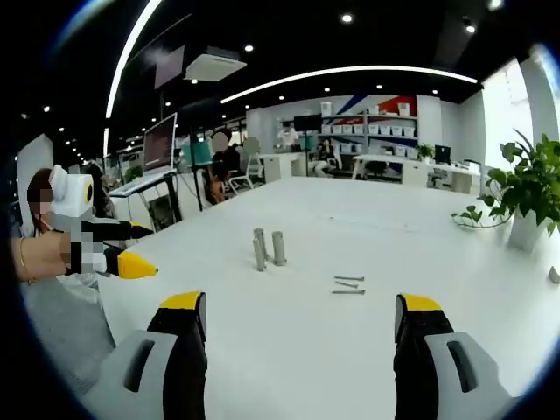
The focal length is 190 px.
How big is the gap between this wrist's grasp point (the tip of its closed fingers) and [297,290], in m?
0.161

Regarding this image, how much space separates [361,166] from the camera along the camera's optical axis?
3.488m

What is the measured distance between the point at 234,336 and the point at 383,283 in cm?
24.2

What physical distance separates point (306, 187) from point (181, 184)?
1698mm

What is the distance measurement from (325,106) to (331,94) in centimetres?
47.5

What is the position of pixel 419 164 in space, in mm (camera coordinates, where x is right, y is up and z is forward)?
(1964, 745, 2299)

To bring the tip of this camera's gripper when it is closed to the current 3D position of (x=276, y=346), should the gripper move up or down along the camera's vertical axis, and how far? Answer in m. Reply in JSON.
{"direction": "down", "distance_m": 0.098}

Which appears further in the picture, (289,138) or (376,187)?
(289,138)

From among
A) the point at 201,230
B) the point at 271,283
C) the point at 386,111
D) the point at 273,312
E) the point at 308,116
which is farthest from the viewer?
the point at 386,111

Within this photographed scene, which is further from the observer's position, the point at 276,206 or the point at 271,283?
the point at 276,206

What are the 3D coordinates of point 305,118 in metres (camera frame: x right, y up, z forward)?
(0.305, 2.080, 3.697)

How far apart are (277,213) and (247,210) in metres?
0.122

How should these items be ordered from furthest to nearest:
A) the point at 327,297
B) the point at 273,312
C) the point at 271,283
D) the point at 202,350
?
the point at 271,283 → the point at 327,297 → the point at 273,312 → the point at 202,350

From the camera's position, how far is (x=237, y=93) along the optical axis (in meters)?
4.188

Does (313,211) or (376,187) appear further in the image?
(376,187)

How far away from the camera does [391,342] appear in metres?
0.162

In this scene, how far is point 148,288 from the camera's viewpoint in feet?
0.845

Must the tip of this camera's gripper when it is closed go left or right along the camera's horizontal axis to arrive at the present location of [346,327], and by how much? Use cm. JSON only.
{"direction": "right", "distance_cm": 6.6}

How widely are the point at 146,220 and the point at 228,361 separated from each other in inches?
80.05

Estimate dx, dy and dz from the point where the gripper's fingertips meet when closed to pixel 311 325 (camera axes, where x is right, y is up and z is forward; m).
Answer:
(0.021, -0.084, 0.085)

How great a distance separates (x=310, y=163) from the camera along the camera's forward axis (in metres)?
4.331

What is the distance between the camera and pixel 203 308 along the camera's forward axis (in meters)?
0.124

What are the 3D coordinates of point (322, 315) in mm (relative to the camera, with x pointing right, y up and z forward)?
(42, -140, 224)

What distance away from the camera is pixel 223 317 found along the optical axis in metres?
0.223

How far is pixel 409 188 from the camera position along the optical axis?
2.716ft

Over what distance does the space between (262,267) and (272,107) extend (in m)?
6.380

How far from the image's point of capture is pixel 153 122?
12.957 ft
